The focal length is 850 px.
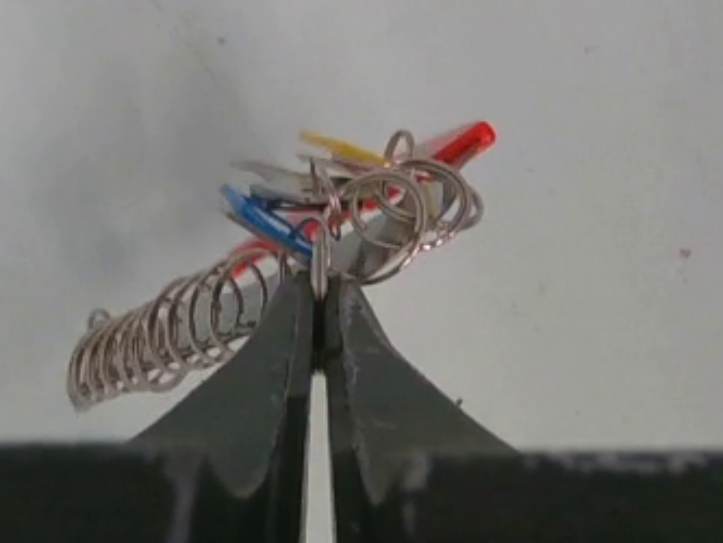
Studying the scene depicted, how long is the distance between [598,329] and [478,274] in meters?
0.050

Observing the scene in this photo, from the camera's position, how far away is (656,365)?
331 millimetres

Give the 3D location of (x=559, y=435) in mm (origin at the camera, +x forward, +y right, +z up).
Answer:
(329, 74, -61)

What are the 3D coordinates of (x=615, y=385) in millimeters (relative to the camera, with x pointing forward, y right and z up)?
(330, 96, -42)

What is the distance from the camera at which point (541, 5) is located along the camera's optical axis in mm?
333

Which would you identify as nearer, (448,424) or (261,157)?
(448,424)

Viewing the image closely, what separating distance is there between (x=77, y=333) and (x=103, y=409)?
0.030 m

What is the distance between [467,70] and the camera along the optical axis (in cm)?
33.1

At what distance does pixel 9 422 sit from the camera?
1.042 ft

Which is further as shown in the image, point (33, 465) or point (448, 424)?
point (448, 424)

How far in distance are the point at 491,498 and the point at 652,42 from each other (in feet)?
1.101

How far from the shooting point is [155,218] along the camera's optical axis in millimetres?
324

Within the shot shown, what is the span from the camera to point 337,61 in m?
0.329

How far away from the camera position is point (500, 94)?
1.085 ft

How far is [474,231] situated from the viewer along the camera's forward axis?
329 mm

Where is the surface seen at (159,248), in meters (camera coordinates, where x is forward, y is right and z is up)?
(0.324, -0.078, 0.009)

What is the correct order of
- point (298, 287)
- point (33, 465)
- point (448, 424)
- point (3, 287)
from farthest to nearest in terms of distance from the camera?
1. point (3, 287)
2. point (298, 287)
3. point (448, 424)
4. point (33, 465)

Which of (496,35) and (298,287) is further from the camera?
(496,35)

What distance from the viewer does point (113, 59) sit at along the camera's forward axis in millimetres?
324

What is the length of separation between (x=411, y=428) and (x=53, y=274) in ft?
0.870

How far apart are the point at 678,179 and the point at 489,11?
0.099 meters

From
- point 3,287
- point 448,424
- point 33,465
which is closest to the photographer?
point 33,465

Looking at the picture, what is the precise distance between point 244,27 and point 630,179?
0.163 metres
